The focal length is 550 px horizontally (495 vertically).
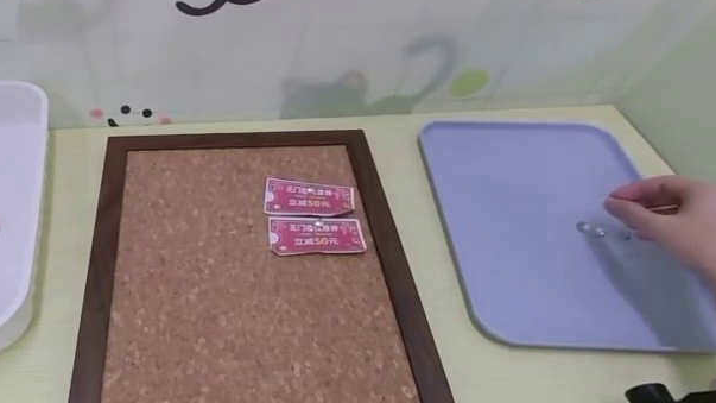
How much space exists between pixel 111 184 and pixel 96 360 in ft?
0.69

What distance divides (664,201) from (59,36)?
582 millimetres

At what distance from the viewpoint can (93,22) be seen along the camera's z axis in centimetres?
50.0

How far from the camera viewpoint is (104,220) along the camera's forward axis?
20.13 inches

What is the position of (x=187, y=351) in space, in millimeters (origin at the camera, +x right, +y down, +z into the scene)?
(-139, 139, 444)

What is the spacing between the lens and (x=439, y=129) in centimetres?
67.7

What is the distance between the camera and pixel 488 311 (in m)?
0.53

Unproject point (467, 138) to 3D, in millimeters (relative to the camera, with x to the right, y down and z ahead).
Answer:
(116, -78, 671)

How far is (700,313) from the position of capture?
569mm

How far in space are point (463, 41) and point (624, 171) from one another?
23.0 cm

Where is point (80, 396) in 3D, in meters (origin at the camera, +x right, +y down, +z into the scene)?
(-0.212, 0.170, 0.397)

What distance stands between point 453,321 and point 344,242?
0.12 metres

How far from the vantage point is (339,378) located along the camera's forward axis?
1.500ft

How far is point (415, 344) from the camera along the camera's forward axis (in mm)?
491

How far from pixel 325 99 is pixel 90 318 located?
38.4cm

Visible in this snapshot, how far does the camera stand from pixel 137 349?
0.43 m

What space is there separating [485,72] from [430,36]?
9.4 cm

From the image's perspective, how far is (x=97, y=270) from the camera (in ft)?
1.55
